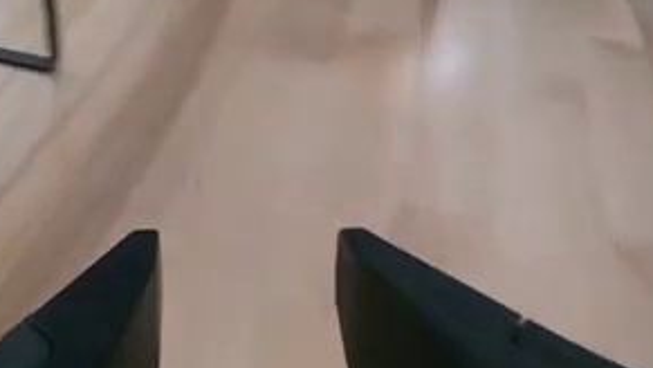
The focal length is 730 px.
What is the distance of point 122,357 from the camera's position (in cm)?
7.3

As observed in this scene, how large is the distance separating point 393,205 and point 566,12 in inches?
10.24

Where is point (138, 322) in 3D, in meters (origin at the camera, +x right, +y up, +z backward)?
(-0.021, -0.016, -0.081)

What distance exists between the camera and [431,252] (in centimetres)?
32.1

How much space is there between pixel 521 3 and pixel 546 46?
59 millimetres

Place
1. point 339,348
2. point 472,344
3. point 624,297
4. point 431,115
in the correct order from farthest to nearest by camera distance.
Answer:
point 431,115, point 624,297, point 339,348, point 472,344

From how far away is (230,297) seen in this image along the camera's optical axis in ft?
0.917

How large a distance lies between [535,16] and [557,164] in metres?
0.163

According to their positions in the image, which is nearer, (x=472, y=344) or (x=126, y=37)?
(x=472, y=344)

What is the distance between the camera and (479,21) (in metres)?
0.494

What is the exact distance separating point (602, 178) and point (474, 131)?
0.063 m

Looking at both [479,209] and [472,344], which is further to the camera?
[479,209]

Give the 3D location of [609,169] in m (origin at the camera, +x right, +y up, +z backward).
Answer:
(0.136, 0.008, -0.391)

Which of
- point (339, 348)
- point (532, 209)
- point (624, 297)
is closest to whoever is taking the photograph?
point (339, 348)

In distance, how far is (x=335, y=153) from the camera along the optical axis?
359 millimetres

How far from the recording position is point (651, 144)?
16.33 inches

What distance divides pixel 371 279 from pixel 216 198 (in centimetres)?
23.4

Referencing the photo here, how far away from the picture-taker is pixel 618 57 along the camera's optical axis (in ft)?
1.595

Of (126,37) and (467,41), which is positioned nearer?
(126,37)

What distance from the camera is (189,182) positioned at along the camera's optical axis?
1.061 ft

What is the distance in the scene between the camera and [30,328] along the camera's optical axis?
0.233 feet

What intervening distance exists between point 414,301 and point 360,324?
0.015m

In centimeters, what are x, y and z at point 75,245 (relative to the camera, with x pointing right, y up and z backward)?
(-10.1, -2.5, -28.2)
